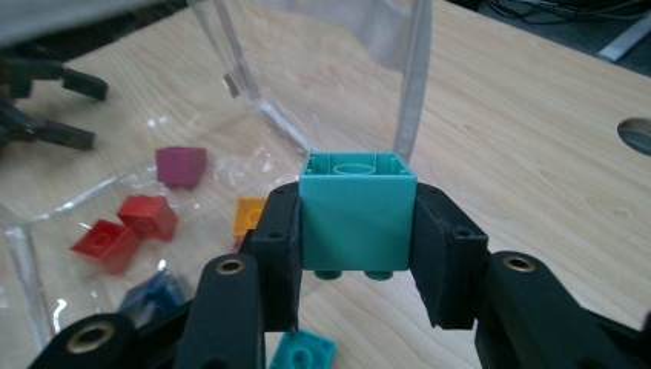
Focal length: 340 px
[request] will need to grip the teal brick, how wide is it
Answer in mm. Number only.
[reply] 29
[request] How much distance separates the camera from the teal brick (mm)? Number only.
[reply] 88
